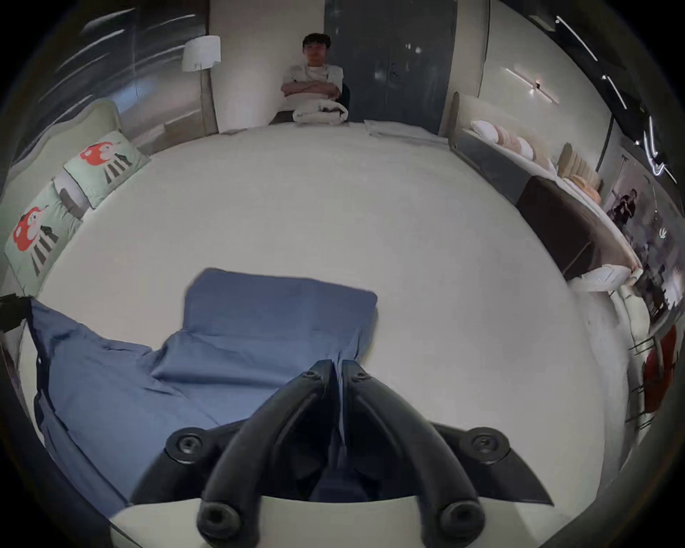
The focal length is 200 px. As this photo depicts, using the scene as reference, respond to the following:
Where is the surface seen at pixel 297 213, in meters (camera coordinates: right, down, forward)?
(-0.060, -0.081, 0.255)

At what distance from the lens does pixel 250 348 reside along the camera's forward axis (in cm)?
13.2

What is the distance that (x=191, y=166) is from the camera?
1.392ft

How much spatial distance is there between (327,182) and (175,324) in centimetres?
29.5

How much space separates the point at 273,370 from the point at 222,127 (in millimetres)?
2825

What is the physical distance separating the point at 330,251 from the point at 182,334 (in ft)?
0.54

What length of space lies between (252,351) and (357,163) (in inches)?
15.45

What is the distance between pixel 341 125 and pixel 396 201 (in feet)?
2.11

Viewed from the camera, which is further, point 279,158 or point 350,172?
point 279,158

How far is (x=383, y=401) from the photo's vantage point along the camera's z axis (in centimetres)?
7.0

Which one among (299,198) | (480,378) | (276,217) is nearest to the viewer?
(480,378)

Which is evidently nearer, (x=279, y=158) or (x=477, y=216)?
(x=477, y=216)

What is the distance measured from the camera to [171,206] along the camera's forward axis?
28.1cm

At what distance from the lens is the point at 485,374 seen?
133 millimetres

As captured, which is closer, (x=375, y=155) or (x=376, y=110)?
(x=375, y=155)

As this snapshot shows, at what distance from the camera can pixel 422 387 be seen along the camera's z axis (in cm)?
13.0

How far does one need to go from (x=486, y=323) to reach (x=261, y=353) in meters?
0.20

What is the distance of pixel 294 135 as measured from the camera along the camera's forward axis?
563 mm

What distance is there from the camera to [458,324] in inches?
6.44

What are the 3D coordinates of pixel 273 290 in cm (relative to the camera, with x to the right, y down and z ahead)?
(-5.8, 1.3, 16.4)

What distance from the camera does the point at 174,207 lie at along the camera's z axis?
0.908 feet

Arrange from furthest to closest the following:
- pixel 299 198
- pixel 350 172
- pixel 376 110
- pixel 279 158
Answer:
pixel 376 110, pixel 279 158, pixel 350 172, pixel 299 198

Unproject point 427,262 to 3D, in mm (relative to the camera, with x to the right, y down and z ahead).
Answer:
(94, -14, 210)
